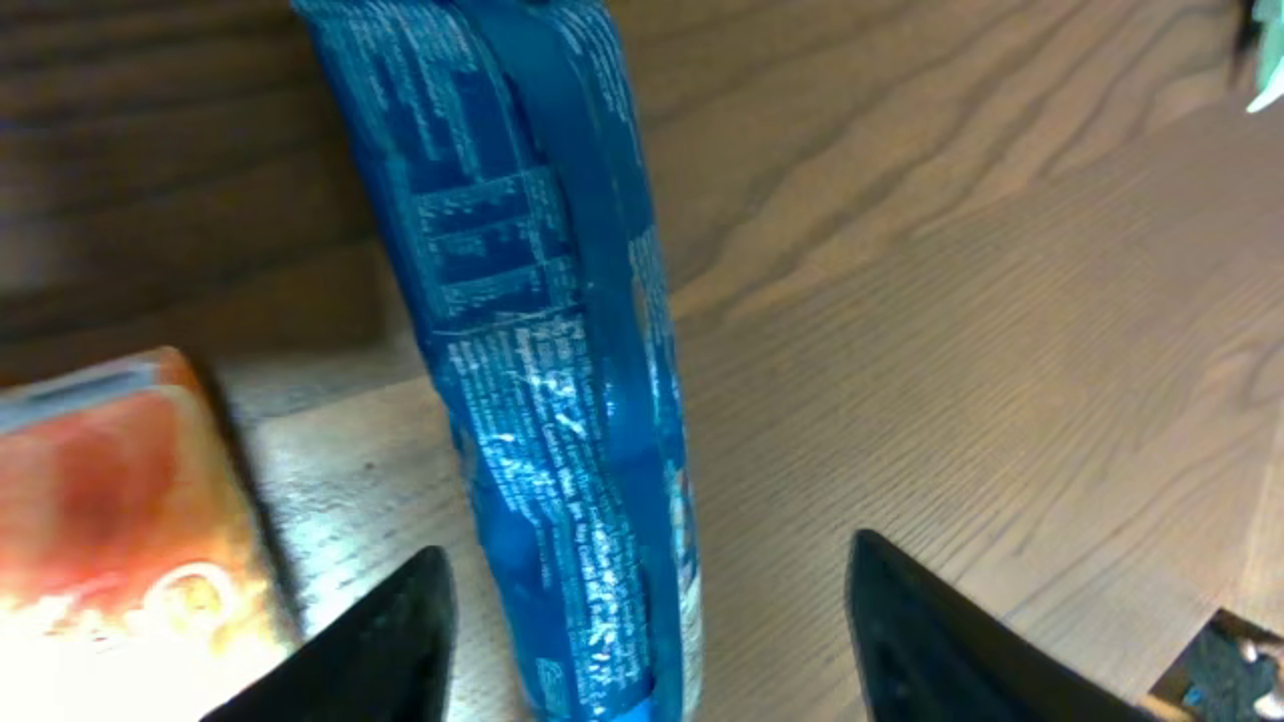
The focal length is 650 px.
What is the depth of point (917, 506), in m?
0.25
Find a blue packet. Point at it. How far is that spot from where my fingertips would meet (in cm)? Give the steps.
Where the fingertips would meet: pixel (634, 597), depth ≈ 9.5 cm
Blue packet: pixel (478, 83), depth ≈ 9.6 cm
Ahead = object depth − fingertip depth = 9.6 − 9.5 = 0.1 cm
Right of the fingertips ≈ -2.3 cm
Down from the fingertips ≈ -7.5 cm
Total distance = √(ahead² + right² + down²) = √(0.1² + (-2.3)² + (-7.5)²) = 7.8 cm
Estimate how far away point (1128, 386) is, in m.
0.33
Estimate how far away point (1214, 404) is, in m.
0.40
